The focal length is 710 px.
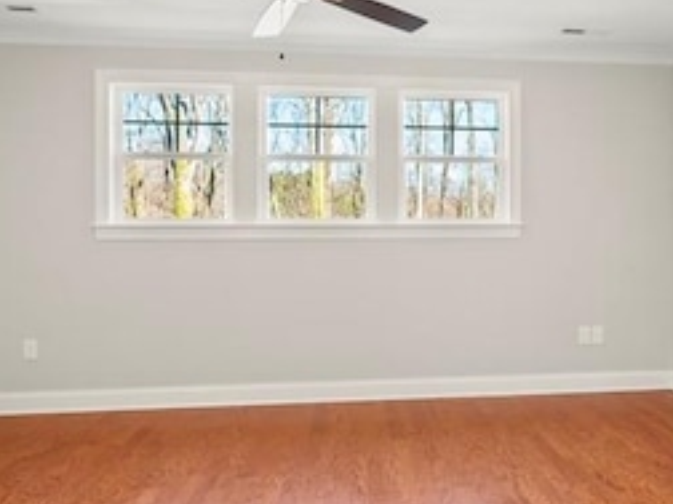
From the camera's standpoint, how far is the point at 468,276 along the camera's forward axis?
5.23 meters

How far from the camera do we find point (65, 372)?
5301 mm

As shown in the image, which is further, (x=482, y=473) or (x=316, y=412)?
(x=316, y=412)

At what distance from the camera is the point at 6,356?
5.33m

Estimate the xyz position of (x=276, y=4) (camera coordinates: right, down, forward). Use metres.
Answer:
(-0.23, -1.13, 3.33)

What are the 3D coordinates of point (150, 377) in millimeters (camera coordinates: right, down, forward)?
(-1229, 885, 5298)

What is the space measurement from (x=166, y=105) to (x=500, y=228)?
259 centimetres

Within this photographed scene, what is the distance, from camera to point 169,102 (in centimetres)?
543

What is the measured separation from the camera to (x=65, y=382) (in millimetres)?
5301

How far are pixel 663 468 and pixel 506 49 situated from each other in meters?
3.18

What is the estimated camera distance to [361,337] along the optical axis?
17.3 ft

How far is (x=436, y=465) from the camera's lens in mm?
3722

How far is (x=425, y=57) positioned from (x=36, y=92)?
2707 millimetres

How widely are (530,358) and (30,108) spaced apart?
3945 millimetres

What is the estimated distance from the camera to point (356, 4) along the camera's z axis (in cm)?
318

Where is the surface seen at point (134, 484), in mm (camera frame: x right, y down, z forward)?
(-939, 1146, 3724)

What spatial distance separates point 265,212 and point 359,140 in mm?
871

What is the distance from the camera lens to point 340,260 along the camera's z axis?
5.27 m

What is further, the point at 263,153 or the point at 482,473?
the point at 263,153

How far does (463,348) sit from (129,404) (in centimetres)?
238
